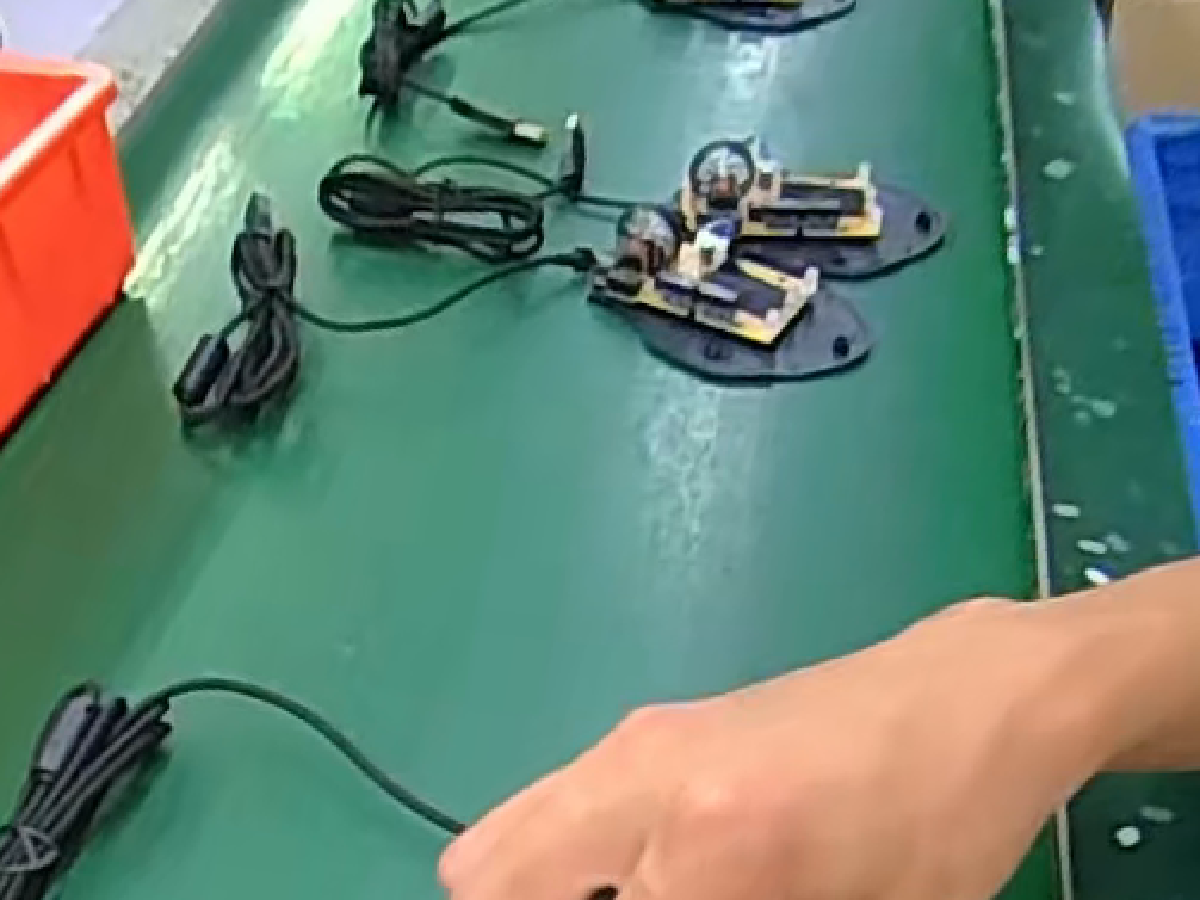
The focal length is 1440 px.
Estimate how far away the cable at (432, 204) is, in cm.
59.0
